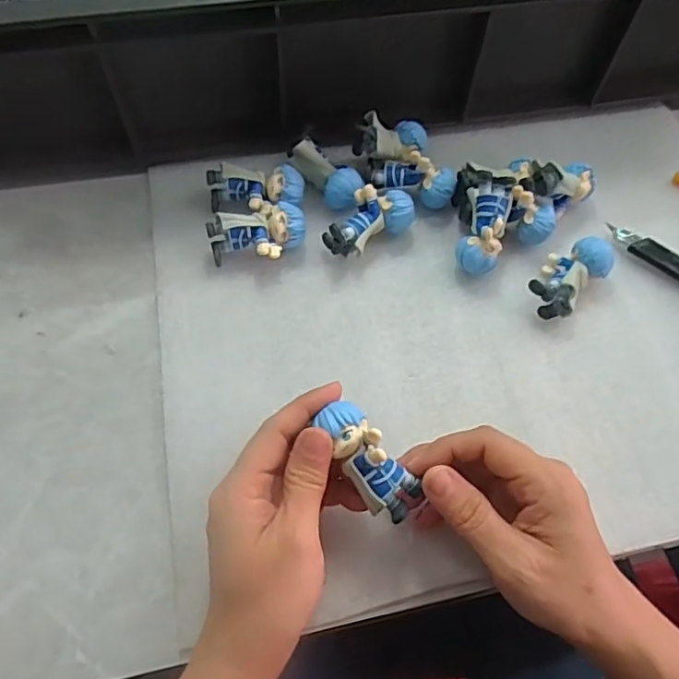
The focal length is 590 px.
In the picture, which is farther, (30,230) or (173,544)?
(30,230)

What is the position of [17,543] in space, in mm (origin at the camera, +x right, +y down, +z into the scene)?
(-168, 107, 306)

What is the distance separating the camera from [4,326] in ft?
1.194

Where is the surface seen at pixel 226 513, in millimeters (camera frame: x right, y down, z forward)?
(-49, 76, 255)

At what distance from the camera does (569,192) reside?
0.396 metres

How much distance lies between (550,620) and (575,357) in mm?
169

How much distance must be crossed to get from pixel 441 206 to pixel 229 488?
244 millimetres

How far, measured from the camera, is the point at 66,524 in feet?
1.021

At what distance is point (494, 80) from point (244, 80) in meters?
0.175

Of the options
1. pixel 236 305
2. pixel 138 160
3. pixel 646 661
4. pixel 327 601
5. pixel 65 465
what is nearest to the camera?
pixel 646 661

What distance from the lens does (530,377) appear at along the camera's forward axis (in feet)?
1.180

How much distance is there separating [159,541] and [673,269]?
1.191 feet

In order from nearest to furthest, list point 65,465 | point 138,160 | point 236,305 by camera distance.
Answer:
point 65,465 → point 236,305 → point 138,160

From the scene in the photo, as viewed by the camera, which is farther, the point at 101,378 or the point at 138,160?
the point at 138,160

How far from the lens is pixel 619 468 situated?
0.336 m

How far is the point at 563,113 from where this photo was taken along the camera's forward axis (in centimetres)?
45.9

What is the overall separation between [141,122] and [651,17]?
13.78 inches

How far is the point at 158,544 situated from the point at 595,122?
0.437 metres

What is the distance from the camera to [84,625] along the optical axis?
29.0 centimetres

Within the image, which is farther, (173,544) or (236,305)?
(236,305)

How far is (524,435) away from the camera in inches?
13.53

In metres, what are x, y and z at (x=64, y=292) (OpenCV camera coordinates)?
(-0.178, -0.030, 0.378)

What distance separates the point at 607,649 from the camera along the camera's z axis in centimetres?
25.8
